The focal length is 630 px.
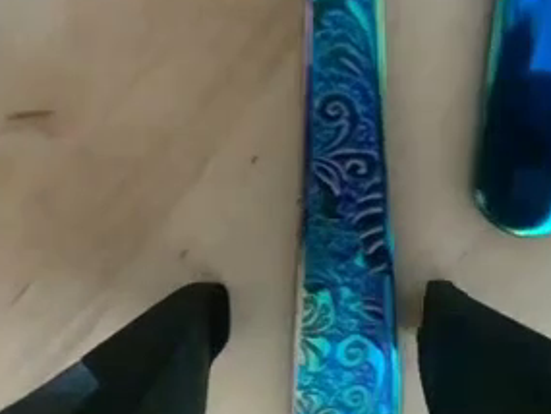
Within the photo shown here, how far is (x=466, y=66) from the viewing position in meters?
0.093

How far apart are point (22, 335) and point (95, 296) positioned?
0.015 meters

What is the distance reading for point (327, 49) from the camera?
0.289ft

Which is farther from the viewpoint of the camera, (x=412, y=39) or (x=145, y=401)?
(x=412, y=39)

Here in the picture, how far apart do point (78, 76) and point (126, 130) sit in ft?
0.034

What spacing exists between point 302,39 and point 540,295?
0.059 m

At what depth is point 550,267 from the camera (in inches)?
4.15

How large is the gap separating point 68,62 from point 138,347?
42 mm

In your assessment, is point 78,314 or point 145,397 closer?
point 145,397

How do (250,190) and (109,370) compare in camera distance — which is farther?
(250,190)

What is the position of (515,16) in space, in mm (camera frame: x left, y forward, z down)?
(-33, 88, -27)

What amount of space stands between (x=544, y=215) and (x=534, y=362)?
0.028m

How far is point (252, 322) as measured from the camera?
106 millimetres

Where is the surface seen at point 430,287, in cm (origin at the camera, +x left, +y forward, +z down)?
(-2.5, 10.2, 1.3)

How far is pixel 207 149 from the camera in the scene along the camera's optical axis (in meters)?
0.096

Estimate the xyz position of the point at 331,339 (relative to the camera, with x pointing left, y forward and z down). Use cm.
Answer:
(-0.9, 9.9, 2.1)

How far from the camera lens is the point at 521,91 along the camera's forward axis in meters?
0.090

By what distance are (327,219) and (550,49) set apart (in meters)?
0.039

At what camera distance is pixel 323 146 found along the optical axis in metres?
0.092

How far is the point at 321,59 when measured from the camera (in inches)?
3.48

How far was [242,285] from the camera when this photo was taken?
104mm
